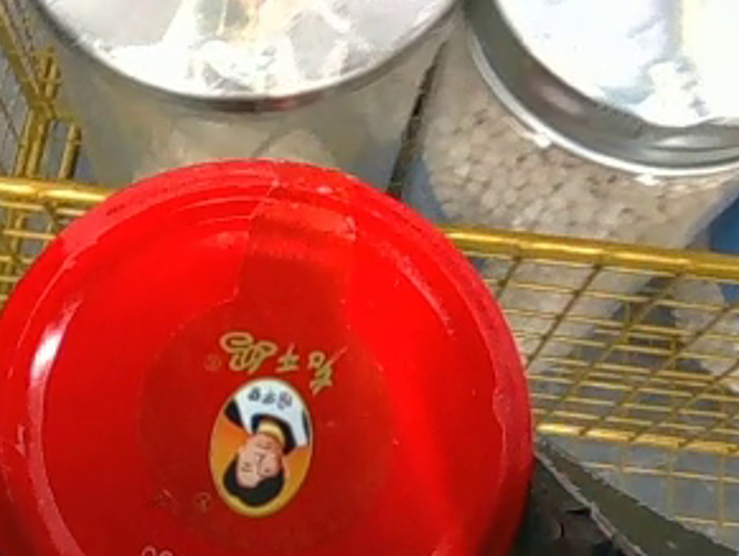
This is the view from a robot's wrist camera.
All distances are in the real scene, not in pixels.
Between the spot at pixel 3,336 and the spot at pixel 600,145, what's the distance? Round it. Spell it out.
nine centimetres

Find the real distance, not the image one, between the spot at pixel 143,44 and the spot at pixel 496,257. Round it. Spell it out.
seven centimetres

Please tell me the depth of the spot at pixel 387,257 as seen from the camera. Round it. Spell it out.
twelve centimetres

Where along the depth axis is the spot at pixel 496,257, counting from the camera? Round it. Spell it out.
eighteen centimetres

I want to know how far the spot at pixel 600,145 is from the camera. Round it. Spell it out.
fifteen centimetres

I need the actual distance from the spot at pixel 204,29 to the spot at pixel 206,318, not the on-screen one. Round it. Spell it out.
four centimetres

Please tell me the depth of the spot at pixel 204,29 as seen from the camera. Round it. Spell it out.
thirteen centimetres

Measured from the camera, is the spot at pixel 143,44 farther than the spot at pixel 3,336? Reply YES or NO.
YES

